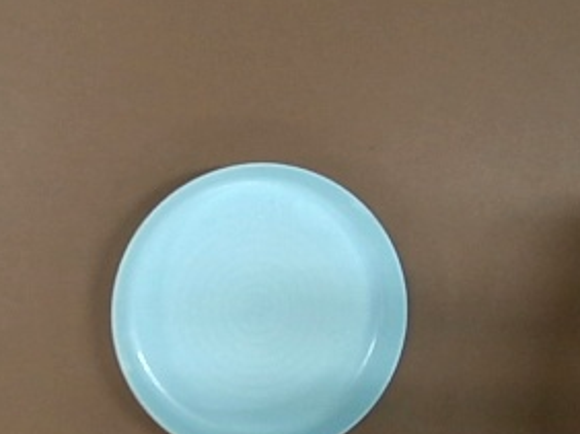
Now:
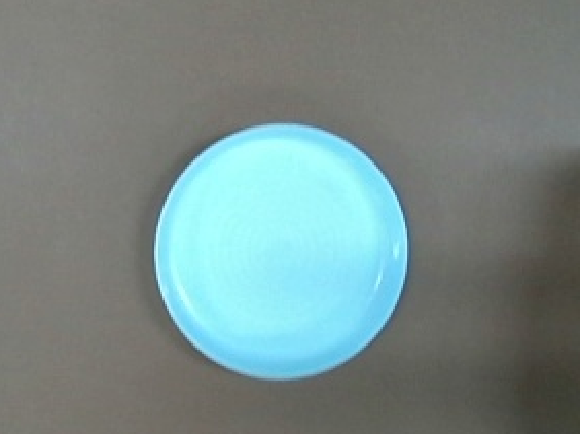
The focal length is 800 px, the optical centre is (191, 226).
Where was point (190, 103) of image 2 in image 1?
[156, 135]
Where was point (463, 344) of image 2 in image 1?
[467, 420]
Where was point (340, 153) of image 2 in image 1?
[329, 197]
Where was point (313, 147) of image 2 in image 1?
[299, 189]
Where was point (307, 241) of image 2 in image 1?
[290, 299]
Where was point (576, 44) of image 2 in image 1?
out of view
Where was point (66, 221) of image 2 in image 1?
[7, 270]
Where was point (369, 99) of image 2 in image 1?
[363, 136]
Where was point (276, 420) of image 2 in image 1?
out of view
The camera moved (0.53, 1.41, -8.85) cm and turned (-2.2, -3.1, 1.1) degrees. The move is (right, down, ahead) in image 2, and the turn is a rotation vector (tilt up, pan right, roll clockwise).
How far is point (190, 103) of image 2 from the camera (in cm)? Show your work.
In image 1: (156, 135)
Lens distortion: small
With the camera's turn undone = (156, 135) rotated by (2.2, 3.1, -1.1) degrees = (197, 104)
Shift in x = 197 − 190 = 7 px, too small to triangulate
Depth ≈ 59.4 cm
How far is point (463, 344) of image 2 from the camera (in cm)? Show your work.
In image 1: (467, 420)
Lens distortion: small
With the camera's turn undone = (467, 420) rotated by (2.2, 3.1, -1.1) degrees = (517, 386)
Shift in x = 517 − 463 = 54 px
Pixels from centre = 517 − 191 = 326 px
Depth = (focal length × move right − pixels from centre × move ahead) ÷ shift = (800 × 0.53 − 326 × (-8.85)) ÷ 54 = (424 − (-2885.1)) ÷ 54 = 3309.1 ÷ 54 = 61.3 cm
